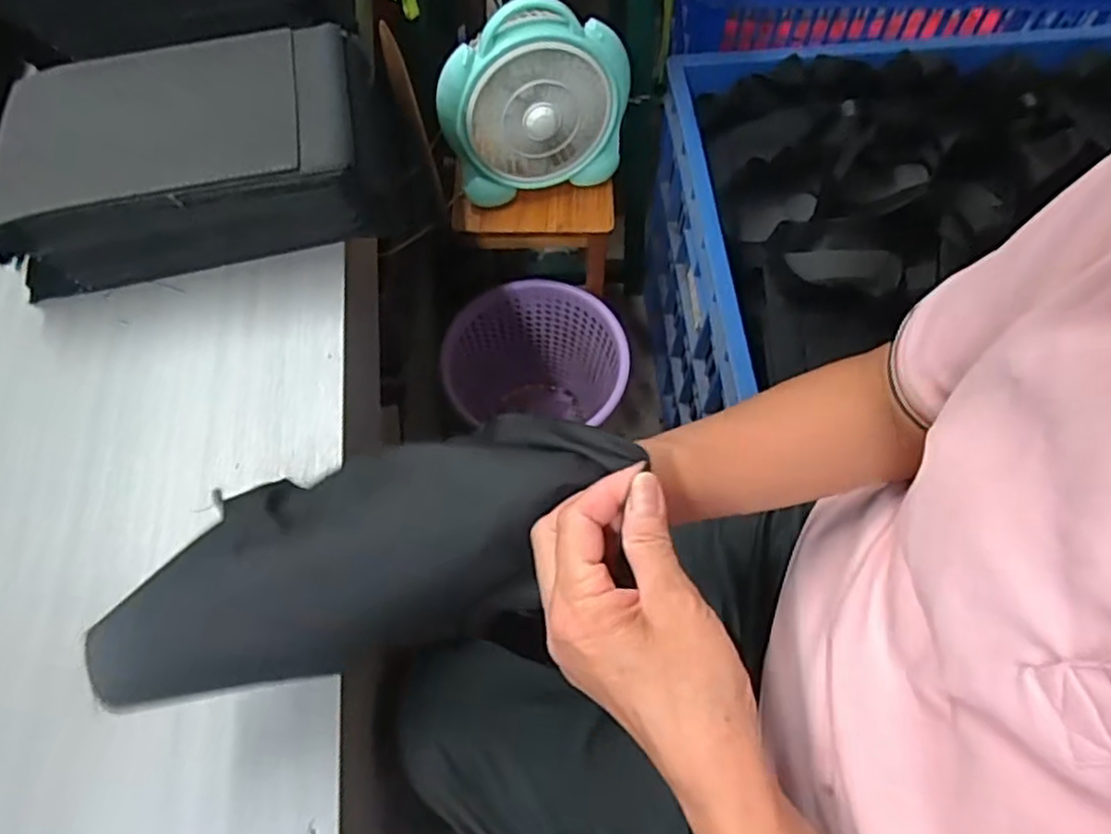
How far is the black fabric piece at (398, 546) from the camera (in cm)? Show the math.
Endpoints: (93, 628), (641, 464)
True span ≈ 27.9 cm
Span in the image = √((641 − 93)² + (628 − 464)²) = 572 px
Focal length ≈ 690 px
Depth = focal length × true span ÷ span in the image = 690 × 27.9 ÷ 572 = 33.7 cm
